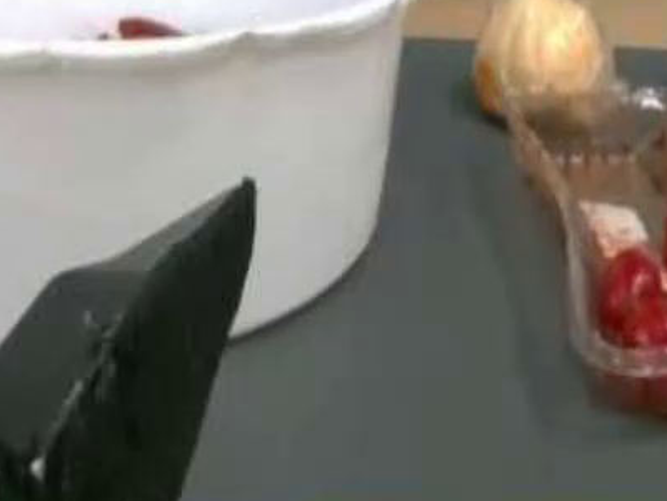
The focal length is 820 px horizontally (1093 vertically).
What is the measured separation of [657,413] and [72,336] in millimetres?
214

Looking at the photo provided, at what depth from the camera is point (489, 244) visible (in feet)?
1.168

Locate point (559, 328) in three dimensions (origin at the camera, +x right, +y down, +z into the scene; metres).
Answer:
(0.087, 0.023, 0.304)

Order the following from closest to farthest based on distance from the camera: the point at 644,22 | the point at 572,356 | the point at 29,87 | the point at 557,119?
1. the point at 29,87
2. the point at 572,356
3. the point at 557,119
4. the point at 644,22

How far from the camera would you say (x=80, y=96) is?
247mm

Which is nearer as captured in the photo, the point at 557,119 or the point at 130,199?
the point at 130,199

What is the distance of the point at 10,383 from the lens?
0.092 m

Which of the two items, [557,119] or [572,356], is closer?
[572,356]

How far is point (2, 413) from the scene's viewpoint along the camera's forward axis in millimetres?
89

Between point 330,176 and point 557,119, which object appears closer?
point 330,176

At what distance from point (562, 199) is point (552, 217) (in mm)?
65

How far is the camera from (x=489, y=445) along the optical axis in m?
0.259

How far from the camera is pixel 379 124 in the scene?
12.48 inches

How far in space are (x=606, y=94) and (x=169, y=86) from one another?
276 millimetres

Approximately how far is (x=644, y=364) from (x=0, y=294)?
0.207 meters

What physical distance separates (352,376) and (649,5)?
504 millimetres

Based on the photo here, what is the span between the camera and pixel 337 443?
26.6cm

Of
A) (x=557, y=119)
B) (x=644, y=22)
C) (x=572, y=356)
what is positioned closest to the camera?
(x=572, y=356)

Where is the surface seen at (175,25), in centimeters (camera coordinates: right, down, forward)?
(-7.7, -8.6, 44.0)

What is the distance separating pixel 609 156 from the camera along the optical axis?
411mm

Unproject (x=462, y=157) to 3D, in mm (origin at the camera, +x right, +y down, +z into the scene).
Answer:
(70, -37, 425)

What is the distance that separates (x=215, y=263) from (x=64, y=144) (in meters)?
0.151

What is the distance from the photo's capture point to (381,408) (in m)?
0.277
